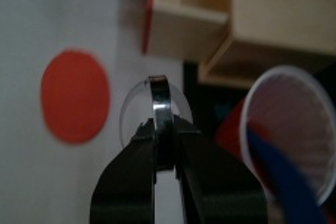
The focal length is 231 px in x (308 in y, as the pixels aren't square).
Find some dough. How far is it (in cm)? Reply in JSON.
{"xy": [77, 94], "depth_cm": 30.7}
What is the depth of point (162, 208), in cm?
30.5
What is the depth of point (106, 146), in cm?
30.7
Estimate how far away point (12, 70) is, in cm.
31.1
